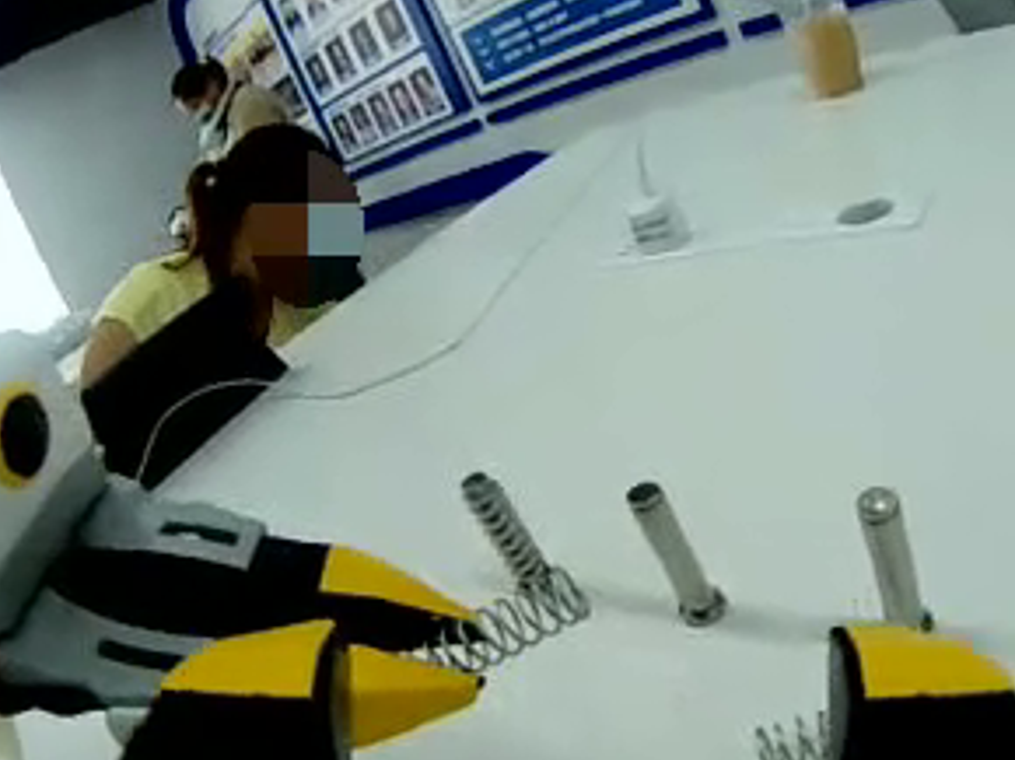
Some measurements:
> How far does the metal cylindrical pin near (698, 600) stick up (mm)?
~56 mm
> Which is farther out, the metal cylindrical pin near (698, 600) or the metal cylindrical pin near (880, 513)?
The metal cylindrical pin near (698, 600)
